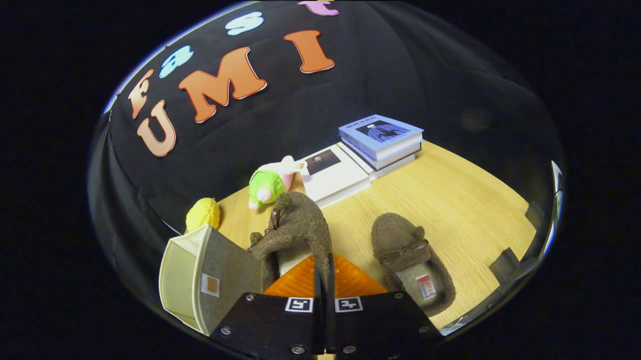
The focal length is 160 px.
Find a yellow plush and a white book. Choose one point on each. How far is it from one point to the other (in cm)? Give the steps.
Yellow plush: pixel (203, 214), depth ≈ 45.0 cm
White book: pixel (334, 178), depth ≈ 43.5 cm
Gap in the image plane ≈ 46.6 cm
Depth gap = 45.0 − 43.5 = 1.5 cm
Total distance = √(gap in the image plane² + depth gap²) = √(46.6² + 1.5²) = 46.6 cm
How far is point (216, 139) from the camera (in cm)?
58.3
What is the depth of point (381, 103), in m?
0.683
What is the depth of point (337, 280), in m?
0.095
